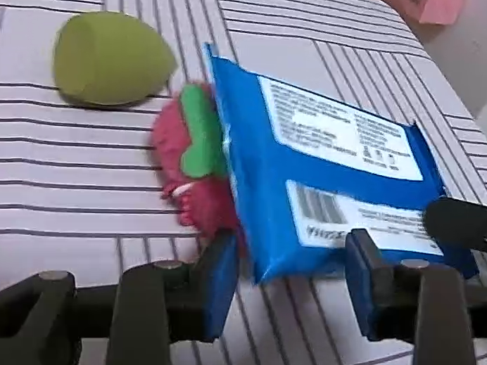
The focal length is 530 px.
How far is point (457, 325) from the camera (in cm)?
7.8
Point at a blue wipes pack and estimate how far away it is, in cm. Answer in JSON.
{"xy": [317, 168], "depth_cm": 19.0}
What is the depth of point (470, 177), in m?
0.282
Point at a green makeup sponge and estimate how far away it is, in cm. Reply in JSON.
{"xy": [110, 60], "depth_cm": 20.6}
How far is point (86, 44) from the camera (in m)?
0.204
